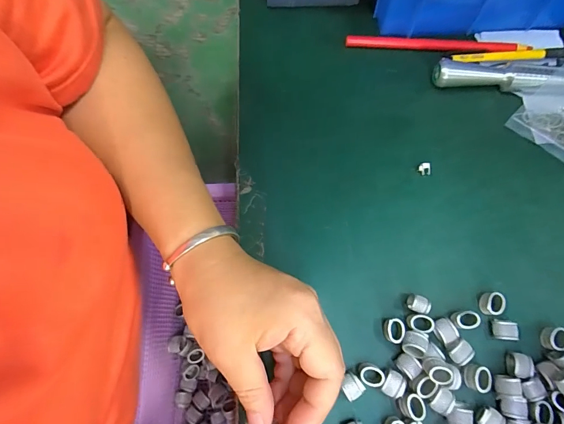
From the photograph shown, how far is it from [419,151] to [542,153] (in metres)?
0.102

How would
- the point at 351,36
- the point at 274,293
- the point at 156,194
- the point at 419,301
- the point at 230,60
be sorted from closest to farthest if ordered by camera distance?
the point at 274,293
the point at 156,194
the point at 419,301
the point at 351,36
the point at 230,60

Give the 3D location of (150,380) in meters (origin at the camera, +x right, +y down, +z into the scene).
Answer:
(-0.116, 0.149, 0.310)

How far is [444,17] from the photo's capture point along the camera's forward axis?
300 mm

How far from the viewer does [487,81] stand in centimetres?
30.1

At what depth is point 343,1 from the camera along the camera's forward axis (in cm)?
33.9

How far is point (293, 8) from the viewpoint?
0.349 meters

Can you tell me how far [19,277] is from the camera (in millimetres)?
148

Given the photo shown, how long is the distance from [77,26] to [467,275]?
0.308m

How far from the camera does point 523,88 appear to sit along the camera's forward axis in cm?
30.1

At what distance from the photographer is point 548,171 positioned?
0.961ft

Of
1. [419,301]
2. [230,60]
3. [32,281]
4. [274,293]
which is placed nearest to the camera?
[32,281]

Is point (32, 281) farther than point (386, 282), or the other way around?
point (386, 282)

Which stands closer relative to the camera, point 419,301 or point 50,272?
point 50,272

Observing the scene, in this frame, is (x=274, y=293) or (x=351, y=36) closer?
(x=274, y=293)

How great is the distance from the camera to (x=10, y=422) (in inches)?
5.90

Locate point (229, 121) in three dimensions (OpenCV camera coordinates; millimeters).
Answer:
(-172, -297, 1154)

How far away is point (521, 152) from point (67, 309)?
346mm

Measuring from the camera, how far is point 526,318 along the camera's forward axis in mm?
261

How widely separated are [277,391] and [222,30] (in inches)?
52.50

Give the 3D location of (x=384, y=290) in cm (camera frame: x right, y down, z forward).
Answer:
(7.9, 6.1, 27.0)

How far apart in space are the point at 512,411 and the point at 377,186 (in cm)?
18.1

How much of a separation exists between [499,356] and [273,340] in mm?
180
